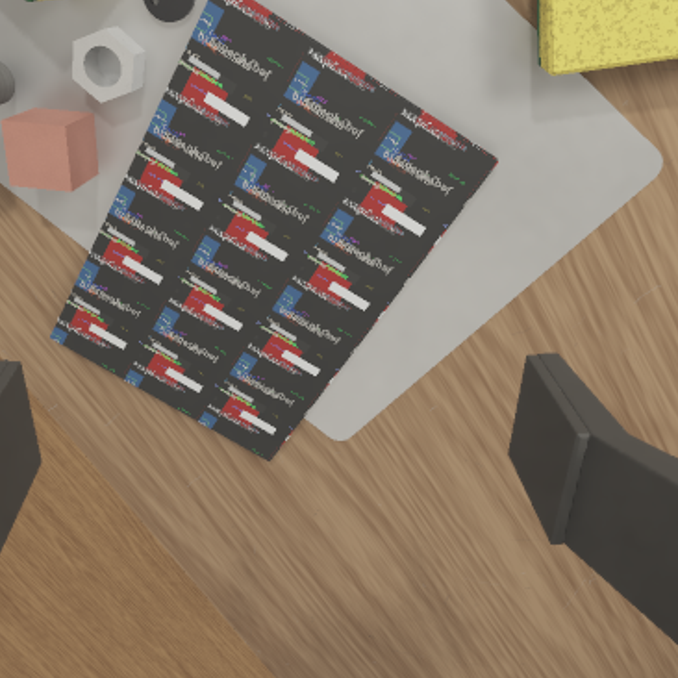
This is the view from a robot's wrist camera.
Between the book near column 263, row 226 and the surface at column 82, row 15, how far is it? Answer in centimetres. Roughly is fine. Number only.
14
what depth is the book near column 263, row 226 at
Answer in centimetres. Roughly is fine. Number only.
37
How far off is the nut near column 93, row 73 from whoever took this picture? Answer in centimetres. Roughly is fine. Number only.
34
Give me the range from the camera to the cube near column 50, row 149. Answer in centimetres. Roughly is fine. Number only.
33
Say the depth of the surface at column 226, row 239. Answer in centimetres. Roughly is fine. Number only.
38
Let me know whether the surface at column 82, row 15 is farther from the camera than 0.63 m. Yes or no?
No.
